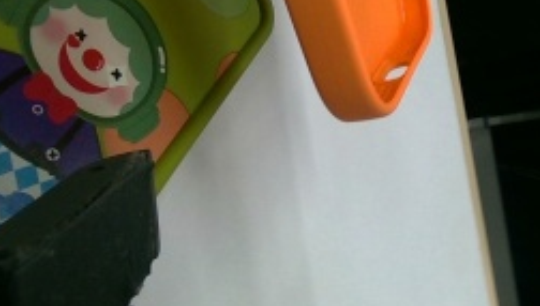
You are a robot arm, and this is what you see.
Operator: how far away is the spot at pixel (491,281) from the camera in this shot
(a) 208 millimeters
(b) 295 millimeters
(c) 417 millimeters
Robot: c
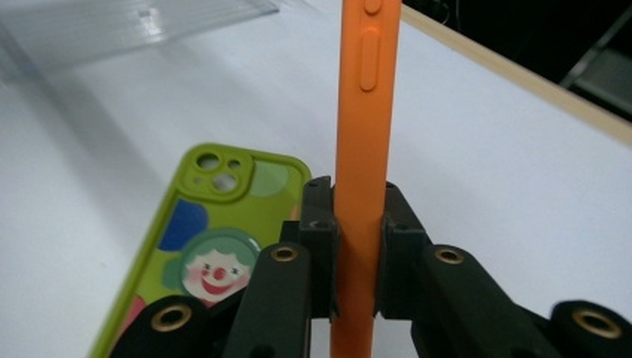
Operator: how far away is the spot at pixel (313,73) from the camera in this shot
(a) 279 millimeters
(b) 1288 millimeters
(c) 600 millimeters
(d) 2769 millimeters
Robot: a
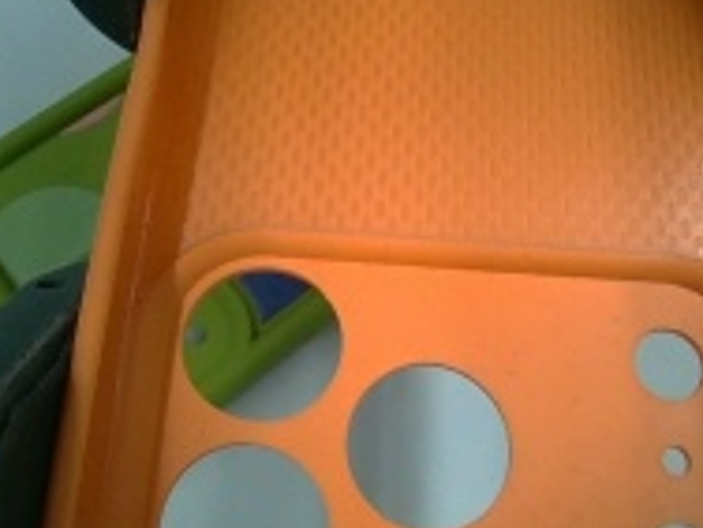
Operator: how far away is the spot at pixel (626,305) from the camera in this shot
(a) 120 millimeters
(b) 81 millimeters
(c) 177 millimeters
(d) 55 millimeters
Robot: b
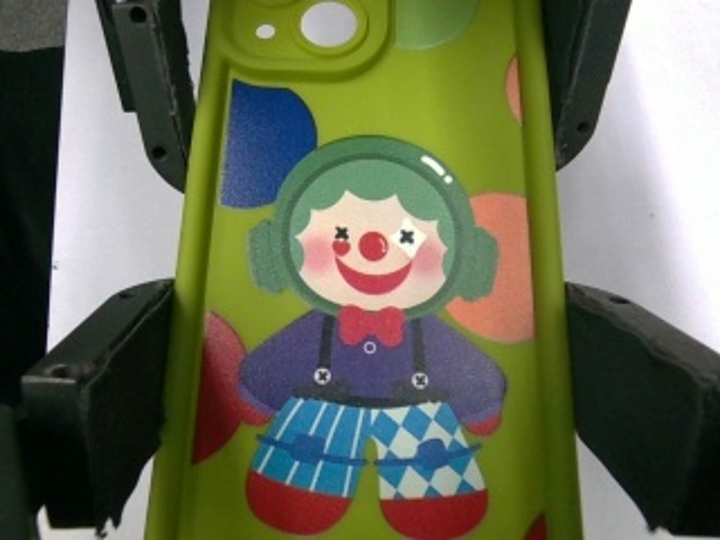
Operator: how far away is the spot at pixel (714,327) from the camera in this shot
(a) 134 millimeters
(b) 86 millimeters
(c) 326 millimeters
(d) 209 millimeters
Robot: d
